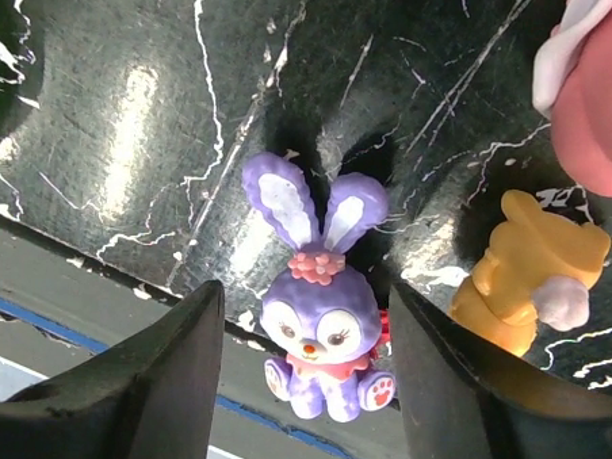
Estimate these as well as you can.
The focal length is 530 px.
Tell me if the spot at (243, 12) is beyond 28 cm from the camera.
A) No
B) Yes
A
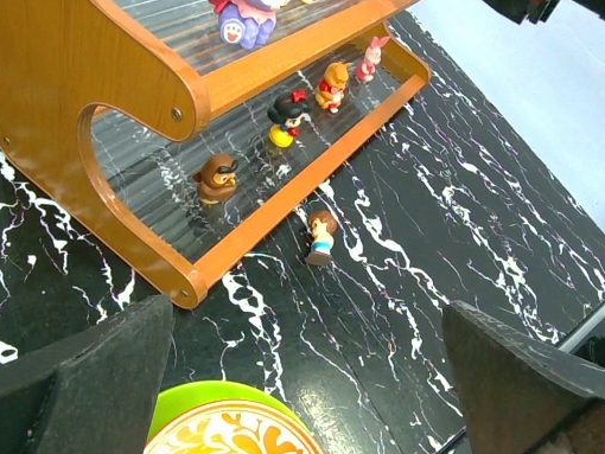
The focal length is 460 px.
Tell me if the spot at (170, 261) is beyond 47 cm from the camera.
A) Yes
B) No
B
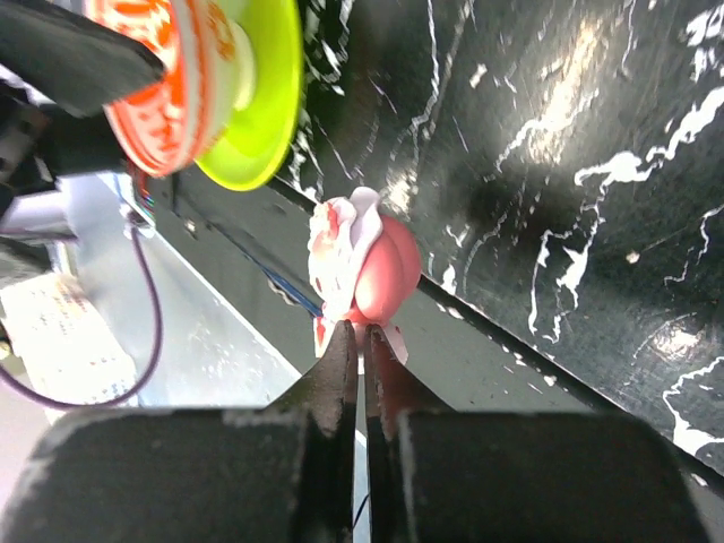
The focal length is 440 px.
Tell me if the spot at (201, 343) is beyond 70 cm from the camera.
A) No
B) Yes
A
